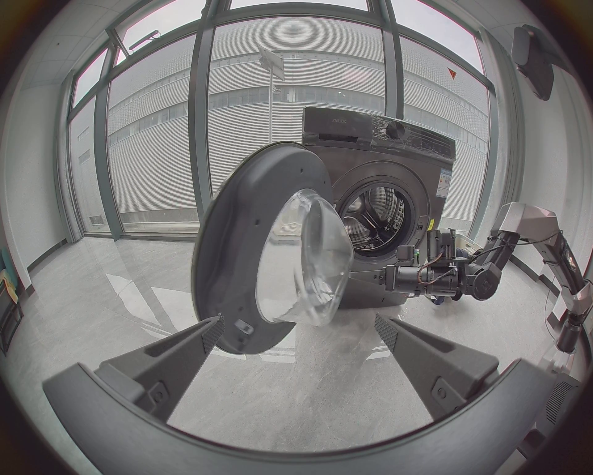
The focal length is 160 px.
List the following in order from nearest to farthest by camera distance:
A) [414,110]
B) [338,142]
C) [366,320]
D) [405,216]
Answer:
1. [338,142]
2. [405,216]
3. [366,320]
4. [414,110]

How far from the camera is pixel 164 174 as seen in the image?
116.8 cm

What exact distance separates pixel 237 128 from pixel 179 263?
1134 millimetres

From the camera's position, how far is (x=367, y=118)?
0.399 m

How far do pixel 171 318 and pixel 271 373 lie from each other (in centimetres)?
57.3

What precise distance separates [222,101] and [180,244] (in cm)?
130.1

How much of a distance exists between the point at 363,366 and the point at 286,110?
1555mm

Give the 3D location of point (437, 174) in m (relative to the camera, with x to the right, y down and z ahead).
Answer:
(0.521, -0.233, 0.447)

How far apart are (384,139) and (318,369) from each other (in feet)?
2.709

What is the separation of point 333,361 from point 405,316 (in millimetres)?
462

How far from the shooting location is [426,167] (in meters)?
0.442

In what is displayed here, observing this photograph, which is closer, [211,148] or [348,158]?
[348,158]

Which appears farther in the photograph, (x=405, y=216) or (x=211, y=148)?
(x=211, y=148)

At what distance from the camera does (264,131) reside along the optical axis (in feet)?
3.493

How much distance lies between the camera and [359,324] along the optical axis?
673 mm

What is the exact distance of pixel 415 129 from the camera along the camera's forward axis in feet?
1.291

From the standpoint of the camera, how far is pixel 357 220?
0.626m

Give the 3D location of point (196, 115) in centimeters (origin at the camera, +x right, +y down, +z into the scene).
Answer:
(-73.0, -89.8, 89.0)

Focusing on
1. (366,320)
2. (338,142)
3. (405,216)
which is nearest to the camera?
(338,142)

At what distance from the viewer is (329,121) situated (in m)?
0.410

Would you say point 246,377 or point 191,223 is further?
point 191,223

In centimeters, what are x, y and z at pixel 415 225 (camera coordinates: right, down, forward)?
(47.4, -4.6, 54.7)

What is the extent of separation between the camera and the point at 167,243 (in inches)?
52.67
